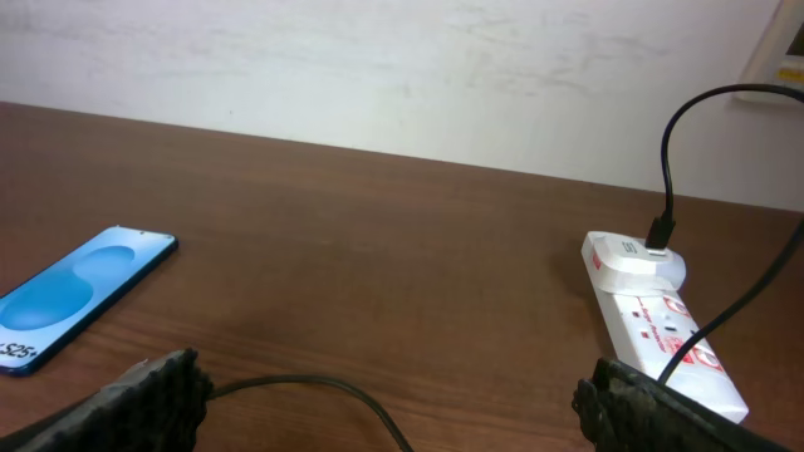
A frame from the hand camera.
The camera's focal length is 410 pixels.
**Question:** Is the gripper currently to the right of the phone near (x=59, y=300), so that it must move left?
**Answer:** Yes

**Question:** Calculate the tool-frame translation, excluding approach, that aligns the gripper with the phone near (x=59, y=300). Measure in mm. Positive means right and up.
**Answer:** (-256, -107)

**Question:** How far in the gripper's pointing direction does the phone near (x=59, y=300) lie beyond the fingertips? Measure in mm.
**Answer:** 179

